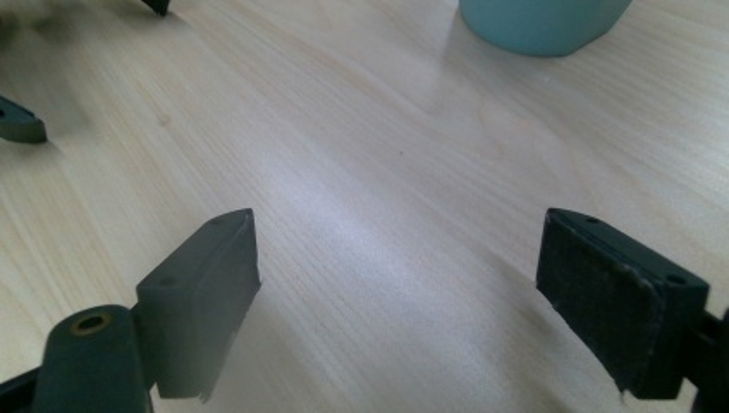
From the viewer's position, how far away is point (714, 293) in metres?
0.11

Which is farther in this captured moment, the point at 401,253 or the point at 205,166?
the point at 205,166

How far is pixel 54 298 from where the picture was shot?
0.395 feet

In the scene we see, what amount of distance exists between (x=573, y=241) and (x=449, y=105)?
8.8 cm

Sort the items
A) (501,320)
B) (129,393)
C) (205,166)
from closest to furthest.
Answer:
(129,393) → (501,320) → (205,166)

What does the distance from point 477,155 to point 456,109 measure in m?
0.02

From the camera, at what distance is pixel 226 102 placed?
162 millimetres

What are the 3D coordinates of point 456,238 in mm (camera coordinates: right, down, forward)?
(31, 11, 124)

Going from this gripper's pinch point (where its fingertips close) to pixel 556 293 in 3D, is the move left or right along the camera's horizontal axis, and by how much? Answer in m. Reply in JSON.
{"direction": "right", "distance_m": 0.038}

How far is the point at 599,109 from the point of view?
148mm

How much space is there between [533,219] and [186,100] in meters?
0.15

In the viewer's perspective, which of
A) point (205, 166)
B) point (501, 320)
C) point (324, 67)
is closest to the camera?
point (501, 320)

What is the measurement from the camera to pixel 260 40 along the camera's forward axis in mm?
182

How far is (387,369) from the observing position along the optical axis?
106mm

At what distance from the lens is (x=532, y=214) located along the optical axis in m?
0.13

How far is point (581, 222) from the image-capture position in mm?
82

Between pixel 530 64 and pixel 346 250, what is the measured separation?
116 millimetres

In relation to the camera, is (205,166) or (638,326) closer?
(638,326)

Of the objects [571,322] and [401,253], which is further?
[401,253]

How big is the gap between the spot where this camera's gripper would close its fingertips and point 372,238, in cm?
1.5

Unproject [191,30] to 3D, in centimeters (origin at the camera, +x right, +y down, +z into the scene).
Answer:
(-8.8, -9.0, 19.0)

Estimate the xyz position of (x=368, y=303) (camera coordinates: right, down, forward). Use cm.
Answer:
(0.2, 3.0, 11.5)

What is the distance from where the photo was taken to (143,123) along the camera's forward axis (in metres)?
0.16

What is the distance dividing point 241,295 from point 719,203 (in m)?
0.15

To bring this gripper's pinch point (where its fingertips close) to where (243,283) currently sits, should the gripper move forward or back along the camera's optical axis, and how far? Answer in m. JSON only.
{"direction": "back", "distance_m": 0.027}

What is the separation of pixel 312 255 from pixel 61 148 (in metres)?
0.12

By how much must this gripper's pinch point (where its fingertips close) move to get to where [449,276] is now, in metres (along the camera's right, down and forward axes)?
(0.018, 0.016, 0.006)
